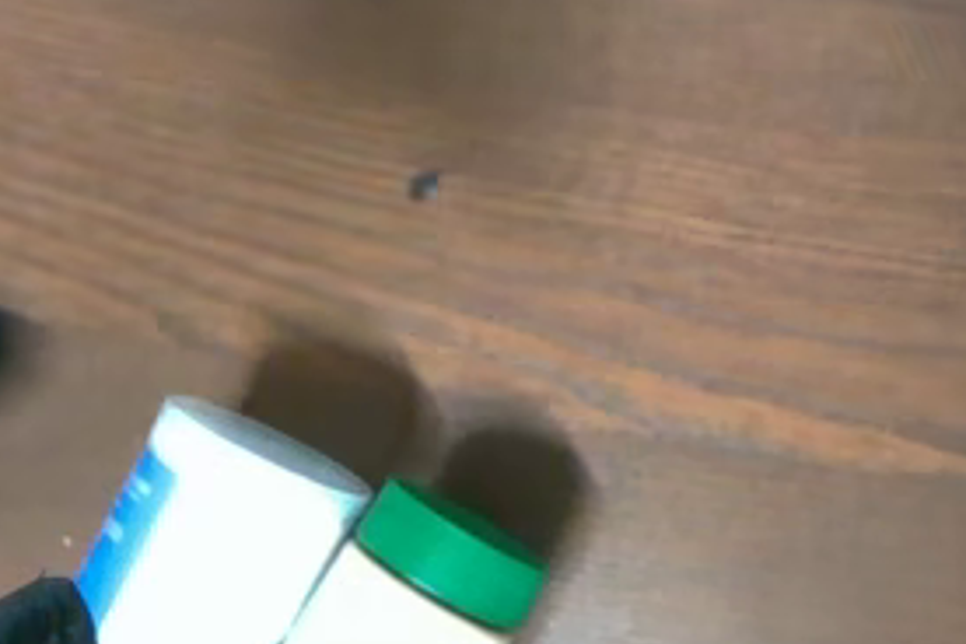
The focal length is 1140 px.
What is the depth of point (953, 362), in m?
0.435
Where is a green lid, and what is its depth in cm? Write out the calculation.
Pixel: (425, 537)
Opposite edges: (372, 508), (534, 605)
Span in pixels = sqrt((534 - 372)^2 + (605 - 508)^2) = 189 px
Physical span ≈ 6.5 cm
Distance from the camera = focal length * physical span / span in pixels = 1140 * 6.5 / 189 = 39.2 cm
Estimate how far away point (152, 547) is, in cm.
36.7
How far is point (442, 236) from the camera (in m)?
0.466
